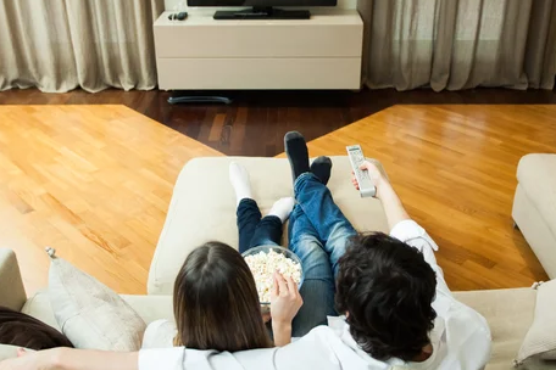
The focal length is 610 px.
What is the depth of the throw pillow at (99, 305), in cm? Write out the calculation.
Edges: (47, 247), (139, 348)
Real size ≈ 32.0 cm
Apparent size = √((139 − 47)² + (348 − 247)²) = 137 px
Distance from the camera = focal length × real size / apparent size = 610 × 32.0 / 137 = 142.5 cm
